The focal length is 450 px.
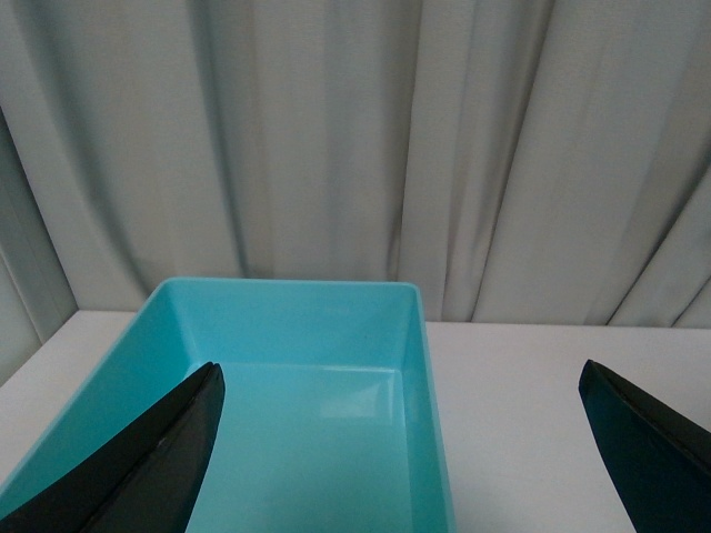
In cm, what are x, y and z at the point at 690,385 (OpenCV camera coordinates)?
(34.7, 11.7, 45.5)

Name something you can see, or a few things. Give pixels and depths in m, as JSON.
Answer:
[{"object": "teal bin", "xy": [288, 283], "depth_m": 0.408}]

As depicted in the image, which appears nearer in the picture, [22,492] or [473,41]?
[22,492]

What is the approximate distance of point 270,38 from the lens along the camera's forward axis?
0.353 meters

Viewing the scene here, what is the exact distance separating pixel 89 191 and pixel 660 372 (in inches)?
24.56

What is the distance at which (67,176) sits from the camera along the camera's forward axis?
1.400 ft

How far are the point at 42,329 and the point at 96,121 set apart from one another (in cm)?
24.6

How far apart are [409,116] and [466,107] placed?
0.164 feet

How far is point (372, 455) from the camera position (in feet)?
1.219

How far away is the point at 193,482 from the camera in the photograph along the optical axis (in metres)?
0.086

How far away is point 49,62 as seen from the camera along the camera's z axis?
14.96 inches

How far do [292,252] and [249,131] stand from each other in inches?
5.04

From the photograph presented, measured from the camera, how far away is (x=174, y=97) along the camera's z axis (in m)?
0.378

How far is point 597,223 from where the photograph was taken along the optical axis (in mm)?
441

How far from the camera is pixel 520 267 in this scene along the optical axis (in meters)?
0.476

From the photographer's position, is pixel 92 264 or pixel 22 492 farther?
pixel 92 264

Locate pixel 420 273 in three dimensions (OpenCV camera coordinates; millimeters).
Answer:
(71, 1, 484)

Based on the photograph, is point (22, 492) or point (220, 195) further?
point (220, 195)
